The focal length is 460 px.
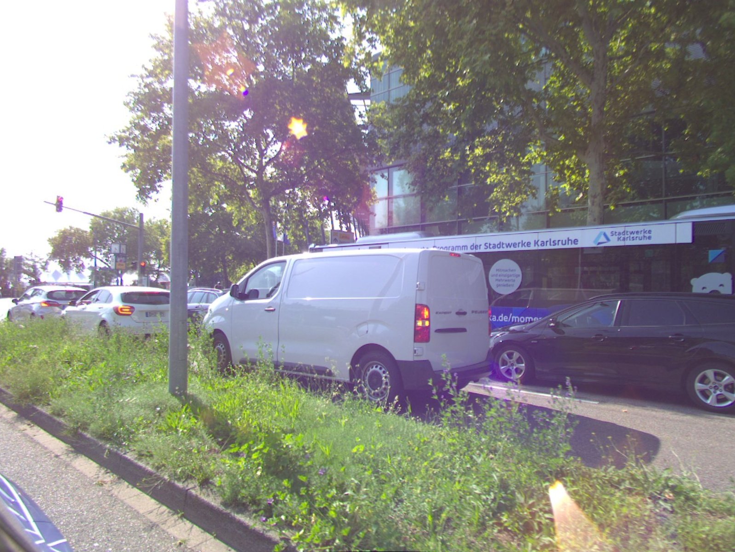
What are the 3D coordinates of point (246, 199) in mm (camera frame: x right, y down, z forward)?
(-6068, -3764, 23406)

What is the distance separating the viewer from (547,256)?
38.6ft

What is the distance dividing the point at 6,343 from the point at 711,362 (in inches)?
439

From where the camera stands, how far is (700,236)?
26.1ft

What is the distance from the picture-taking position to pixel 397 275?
17.1ft

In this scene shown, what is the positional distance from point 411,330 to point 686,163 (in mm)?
13432

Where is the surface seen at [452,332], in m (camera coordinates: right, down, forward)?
(0.97, 0.63, 5.22)

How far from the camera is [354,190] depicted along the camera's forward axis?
75.2ft

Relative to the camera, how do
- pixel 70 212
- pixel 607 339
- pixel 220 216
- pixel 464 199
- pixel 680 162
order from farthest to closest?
pixel 220 216, pixel 70 212, pixel 464 199, pixel 680 162, pixel 607 339

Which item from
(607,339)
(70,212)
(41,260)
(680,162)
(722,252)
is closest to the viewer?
(607,339)

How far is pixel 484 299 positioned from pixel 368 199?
50.0 ft

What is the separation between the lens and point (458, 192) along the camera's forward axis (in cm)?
1822

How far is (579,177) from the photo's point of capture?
55.3 feet

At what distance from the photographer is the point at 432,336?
5.02 meters

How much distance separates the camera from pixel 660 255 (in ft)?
33.5

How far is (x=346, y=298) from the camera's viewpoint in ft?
18.4

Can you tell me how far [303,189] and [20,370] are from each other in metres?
20.7

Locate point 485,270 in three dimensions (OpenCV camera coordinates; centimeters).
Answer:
(160, -7, 614)

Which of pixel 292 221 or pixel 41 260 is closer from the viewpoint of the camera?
pixel 292 221

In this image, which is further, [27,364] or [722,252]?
[722,252]

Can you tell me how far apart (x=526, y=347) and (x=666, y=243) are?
3.61m

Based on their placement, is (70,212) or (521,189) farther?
(70,212)

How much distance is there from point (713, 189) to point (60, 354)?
27.0 metres
